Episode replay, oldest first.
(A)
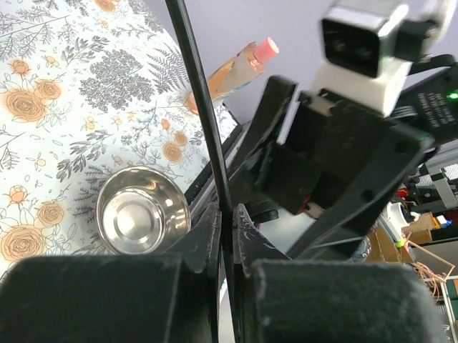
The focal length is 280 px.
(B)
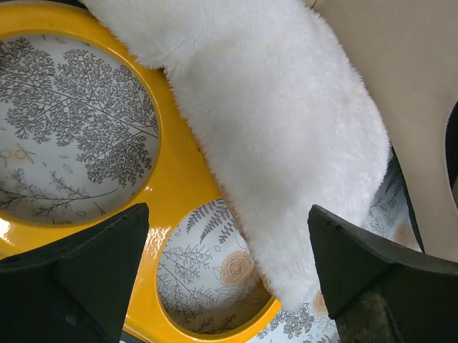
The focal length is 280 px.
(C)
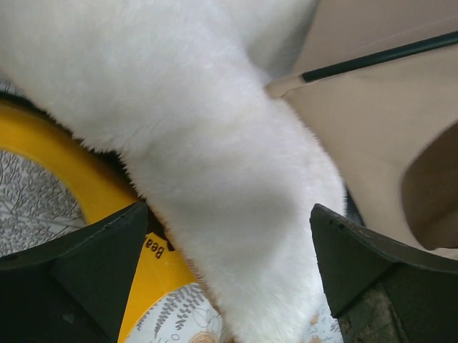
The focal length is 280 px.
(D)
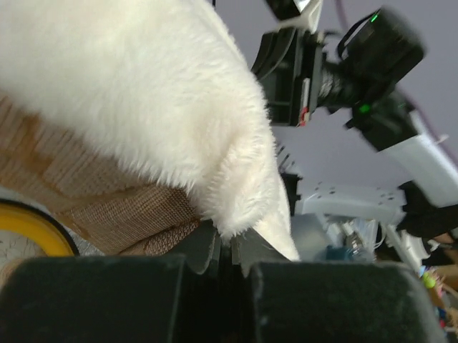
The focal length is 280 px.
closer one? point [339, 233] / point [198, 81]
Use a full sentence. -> Measured from the camera, the closer of point [339, 233] and point [198, 81] is point [198, 81].
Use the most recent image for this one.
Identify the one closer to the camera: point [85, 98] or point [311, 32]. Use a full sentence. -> Of point [85, 98] and point [311, 32], the one in front from the camera's view is point [85, 98].
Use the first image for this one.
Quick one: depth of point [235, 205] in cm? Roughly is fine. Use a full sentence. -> The camera sees point [235, 205] at a depth of 22 cm.
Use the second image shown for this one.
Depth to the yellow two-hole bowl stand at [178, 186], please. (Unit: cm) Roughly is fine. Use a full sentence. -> The estimated depth of the yellow two-hole bowl stand at [178, 186] from the camera is 22 cm.
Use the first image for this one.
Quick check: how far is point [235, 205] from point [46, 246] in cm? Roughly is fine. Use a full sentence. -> The segment joining point [235, 205] and point [46, 246] has a length of 23 cm.
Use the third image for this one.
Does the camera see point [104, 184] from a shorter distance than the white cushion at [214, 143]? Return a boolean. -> False
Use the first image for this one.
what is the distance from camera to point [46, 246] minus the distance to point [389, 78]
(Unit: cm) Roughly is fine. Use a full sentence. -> Compared with point [389, 78], point [46, 246] is farther from the lens by 14 cm.
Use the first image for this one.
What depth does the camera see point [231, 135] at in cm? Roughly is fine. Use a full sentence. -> The image puts point [231, 135] at a depth of 65 cm.
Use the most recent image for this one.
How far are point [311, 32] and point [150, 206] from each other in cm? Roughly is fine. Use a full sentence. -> In the real scene, point [311, 32] and point [150, 206] are separated by 26 cm, point to point.
